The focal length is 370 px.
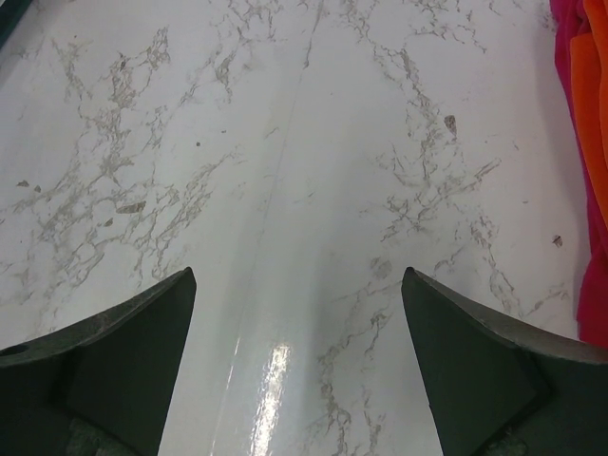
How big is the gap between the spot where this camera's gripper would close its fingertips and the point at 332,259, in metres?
0.084

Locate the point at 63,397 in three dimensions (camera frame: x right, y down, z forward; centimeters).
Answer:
(-4.5, 3.2, 6.9)

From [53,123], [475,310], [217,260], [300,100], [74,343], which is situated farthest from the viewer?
[53,123]

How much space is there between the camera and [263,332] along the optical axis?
22.7 centimetres

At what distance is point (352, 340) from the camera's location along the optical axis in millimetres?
211

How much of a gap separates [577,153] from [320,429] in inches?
8.46

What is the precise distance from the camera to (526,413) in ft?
0.227

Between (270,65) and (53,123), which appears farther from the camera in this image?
(53,123)

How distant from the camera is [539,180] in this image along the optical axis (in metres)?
0.214

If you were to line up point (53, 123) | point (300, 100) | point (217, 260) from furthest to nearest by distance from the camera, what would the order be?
1. point (53, 123)
2. point (300, 100)
3. point (217, 260)

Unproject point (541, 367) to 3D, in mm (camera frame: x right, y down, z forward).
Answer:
(42, 24, 65)

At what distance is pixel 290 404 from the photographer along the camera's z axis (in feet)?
0.684

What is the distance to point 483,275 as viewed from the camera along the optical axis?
0.673ft

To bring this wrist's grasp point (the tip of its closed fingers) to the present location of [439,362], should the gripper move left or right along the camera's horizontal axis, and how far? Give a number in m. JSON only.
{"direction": "right", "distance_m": 0.044}

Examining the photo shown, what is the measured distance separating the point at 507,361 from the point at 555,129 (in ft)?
0.667

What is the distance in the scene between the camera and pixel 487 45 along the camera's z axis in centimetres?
25.4

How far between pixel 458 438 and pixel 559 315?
0.128 meters

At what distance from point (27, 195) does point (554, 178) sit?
402 millimetres

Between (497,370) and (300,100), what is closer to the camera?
(497,370)

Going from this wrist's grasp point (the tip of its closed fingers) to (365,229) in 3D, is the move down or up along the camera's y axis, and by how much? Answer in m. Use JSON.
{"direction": "up", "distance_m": 0.020}

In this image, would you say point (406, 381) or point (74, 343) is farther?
point (406, 381)

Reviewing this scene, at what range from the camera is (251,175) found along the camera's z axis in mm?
268

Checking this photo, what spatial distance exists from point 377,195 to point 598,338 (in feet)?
0.444

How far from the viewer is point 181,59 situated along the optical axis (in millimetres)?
329

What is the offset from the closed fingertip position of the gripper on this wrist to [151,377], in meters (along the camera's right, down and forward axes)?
(-0.042, 0.023, -0.040)

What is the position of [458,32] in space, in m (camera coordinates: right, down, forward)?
(0.112, -0.140, 0.263)

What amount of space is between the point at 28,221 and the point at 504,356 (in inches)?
14.21
